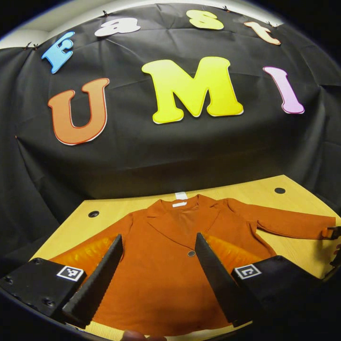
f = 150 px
Query: From the camera, how far is the rust-orange jacket at (162, 264)? Roughly is fine.
Result: approximately 30 centimetres
Query: From the camera, how far is point (64, 209)? Roughly is fine.
Result: approximately 70 centimetres
Query: From the camera, how far is point (83, 143)? Roughly is fine.
Result: approximately 56 centimetres
Query: From the camera, how far is point (239, 100)? Roughly is fine.
Result: approximately 48 centimetres
Query: From the camera, how far is point (167, 177)? Roughly is fine.
Result: approximately 63 centimetres
Query: From the camera, how far is point (50, 113)? Roughly is fine.
Result: approximately 50 centimetres
